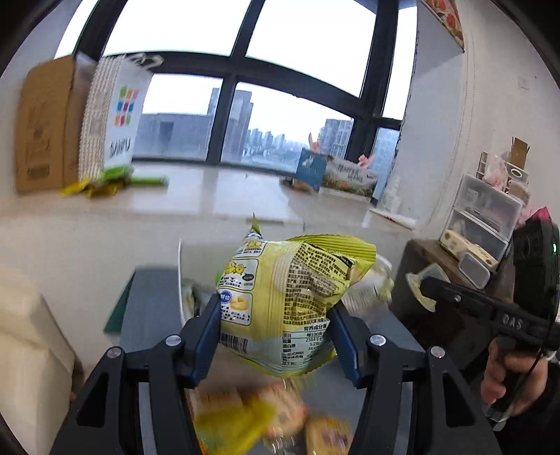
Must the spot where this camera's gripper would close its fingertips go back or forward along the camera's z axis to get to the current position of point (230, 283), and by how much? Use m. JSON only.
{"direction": "back", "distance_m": 0.021}

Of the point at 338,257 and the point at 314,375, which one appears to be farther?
the point at 314,375

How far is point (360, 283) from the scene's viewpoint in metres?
0.307

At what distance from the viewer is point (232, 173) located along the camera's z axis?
0.823 m

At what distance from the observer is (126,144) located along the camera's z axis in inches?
23.95

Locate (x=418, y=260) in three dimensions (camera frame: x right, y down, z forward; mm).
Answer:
(551, 71, 701)

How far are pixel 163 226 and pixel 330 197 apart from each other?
63.9 cm

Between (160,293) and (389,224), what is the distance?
29.08 inches

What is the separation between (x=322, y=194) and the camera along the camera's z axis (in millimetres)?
836

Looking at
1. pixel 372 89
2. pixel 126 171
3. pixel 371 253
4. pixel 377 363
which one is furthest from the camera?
pixel 372 89

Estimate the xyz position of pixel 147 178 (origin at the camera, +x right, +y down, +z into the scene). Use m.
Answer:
(-0.349, -0.174, 0.493)

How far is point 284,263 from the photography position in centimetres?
10.6

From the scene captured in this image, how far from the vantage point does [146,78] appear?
53.4 cm

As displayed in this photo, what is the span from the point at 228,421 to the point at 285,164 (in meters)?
1.028

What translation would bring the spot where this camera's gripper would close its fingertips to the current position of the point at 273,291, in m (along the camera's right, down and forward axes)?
(-0.001, -0.012, -0.032)

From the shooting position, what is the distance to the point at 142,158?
75.4 cm

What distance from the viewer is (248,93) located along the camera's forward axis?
0.782 meters

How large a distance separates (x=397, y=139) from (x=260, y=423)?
107.1cm

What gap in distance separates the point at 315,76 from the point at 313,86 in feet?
0.213

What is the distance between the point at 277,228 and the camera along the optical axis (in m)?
0.481

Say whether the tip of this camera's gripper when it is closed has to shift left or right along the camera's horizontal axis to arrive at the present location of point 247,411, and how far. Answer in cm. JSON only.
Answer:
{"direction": "left", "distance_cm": 3.4}

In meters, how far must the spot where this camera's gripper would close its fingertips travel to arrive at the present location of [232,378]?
0.166

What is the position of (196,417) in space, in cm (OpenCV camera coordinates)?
(-9.4, 20.5, 17.7)

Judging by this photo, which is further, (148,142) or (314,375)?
(148,142)

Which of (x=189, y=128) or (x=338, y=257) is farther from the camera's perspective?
(x=189, y=128)

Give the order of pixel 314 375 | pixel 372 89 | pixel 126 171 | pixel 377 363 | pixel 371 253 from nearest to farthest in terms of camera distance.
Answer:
pixel 377 363
pixel 371 253
pixel 314 375
pixel 126 171
pixel 372 89

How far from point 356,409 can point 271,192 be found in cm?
61.9
